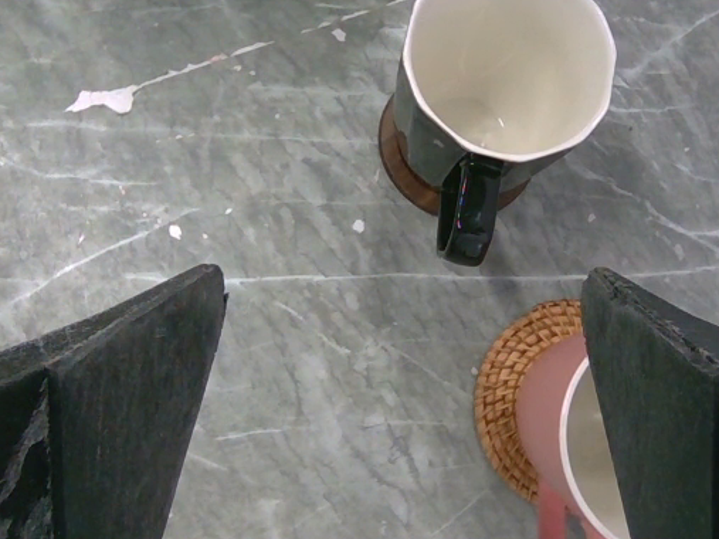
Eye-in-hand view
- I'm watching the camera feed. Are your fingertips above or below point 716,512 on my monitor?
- above
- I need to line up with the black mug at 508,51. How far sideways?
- right 4.4 centimetres
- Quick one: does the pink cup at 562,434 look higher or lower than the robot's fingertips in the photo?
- lower
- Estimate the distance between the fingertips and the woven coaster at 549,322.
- 19.8 centimetres
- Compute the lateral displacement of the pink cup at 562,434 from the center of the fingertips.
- right 5.3 centimetres
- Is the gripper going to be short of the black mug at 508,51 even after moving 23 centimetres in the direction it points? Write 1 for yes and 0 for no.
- 0
